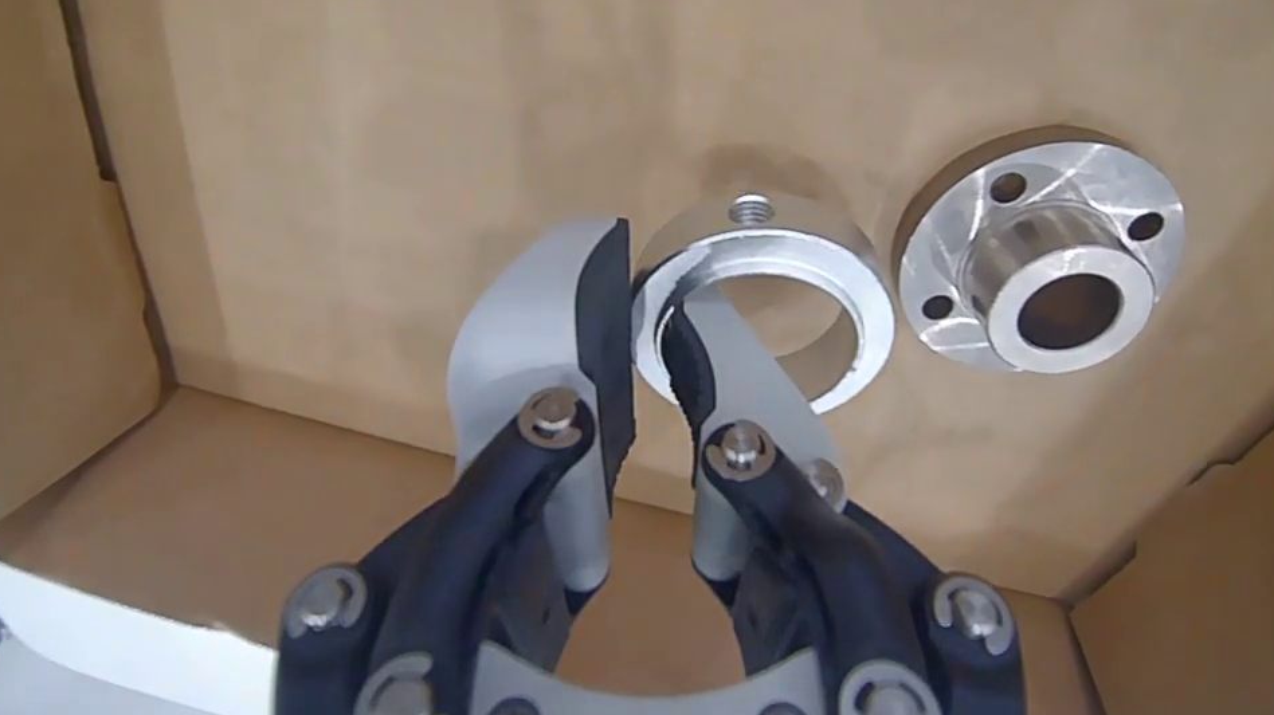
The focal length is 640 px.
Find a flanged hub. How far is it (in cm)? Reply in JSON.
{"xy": [1020, 250], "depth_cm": 11.8}
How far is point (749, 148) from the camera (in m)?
0.134
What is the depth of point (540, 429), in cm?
9.0
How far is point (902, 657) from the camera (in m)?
0.063
